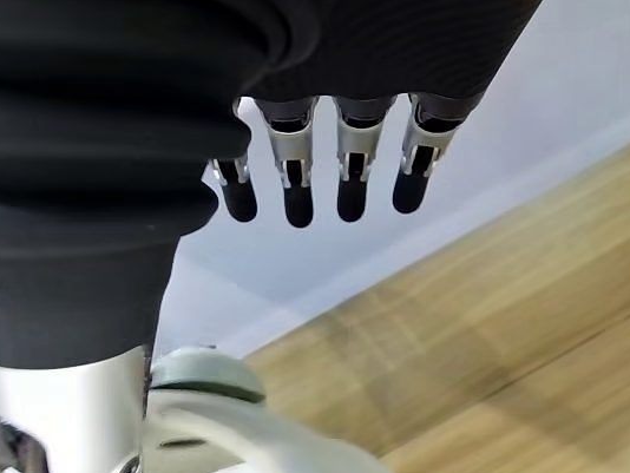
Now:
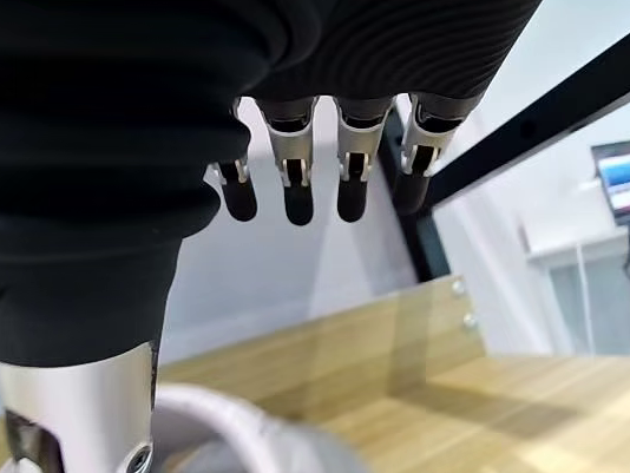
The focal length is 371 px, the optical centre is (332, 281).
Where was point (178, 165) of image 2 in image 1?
on the gripper
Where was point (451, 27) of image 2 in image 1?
on the gripper
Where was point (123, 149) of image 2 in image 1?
on the gripper
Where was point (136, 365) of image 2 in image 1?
on the gripper
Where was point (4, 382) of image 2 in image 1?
on the gripper
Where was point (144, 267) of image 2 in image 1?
on the gripper
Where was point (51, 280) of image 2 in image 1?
on the gripper
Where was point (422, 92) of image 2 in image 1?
on the gripper
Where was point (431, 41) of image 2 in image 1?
on the gripper
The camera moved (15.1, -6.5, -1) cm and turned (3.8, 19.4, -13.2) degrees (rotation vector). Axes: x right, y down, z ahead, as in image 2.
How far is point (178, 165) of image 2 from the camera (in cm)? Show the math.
Match in image 1: it moves with the camera, so can't triangulate
Depth by eye ≈ 5.5 cm
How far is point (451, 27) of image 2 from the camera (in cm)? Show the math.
Match in image 1: it moves with the camera, so can't triangulate
Depth by eye ≈ 6.5 cm
